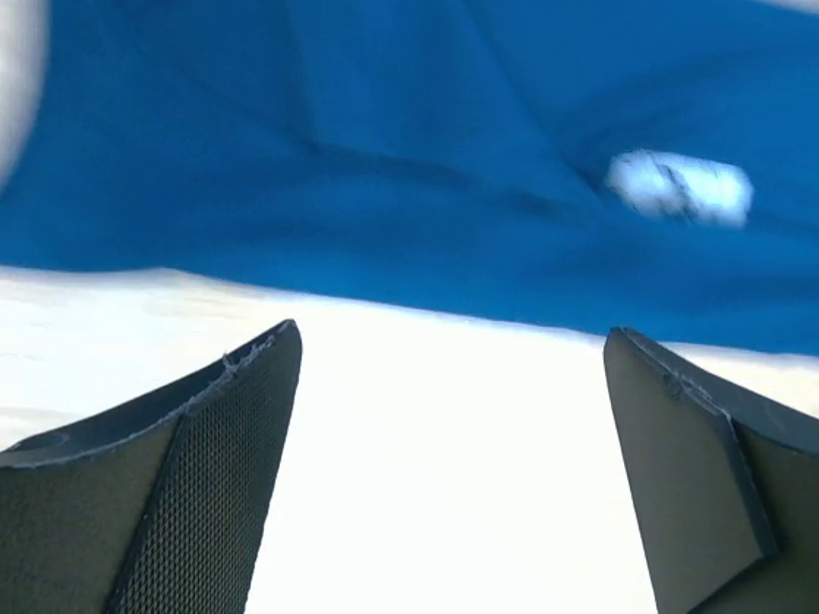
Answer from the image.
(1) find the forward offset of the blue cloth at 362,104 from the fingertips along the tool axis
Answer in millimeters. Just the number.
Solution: 146
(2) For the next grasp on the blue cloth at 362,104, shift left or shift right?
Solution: left
